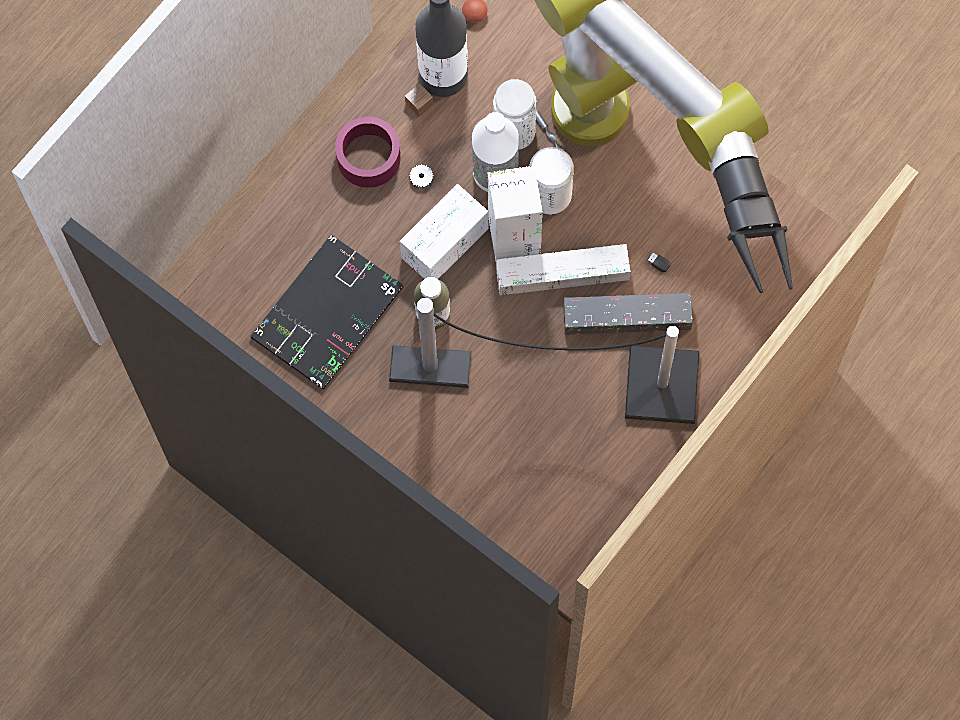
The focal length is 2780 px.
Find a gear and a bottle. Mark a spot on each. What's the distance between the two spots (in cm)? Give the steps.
Gear: at (421, 181), depth ≈ 424.6 cm
Bottle: at (493, 147), depth ≈ 409.7 cm
Offset across the image ≈ 11.7 cm
Depth offset = 424.6 − 409.7 = 14.9 cm
Distance = √(offset across the image² + depth offset²) = √(11.7² + 14.9²) = 18.9 cm
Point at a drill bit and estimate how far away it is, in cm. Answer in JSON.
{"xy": [547, 130], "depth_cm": 427.2}
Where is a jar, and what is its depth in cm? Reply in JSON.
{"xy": [518, 108], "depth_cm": 414.0}
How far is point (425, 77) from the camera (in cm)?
425.2
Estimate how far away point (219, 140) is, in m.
4.710
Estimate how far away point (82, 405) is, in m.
4.844
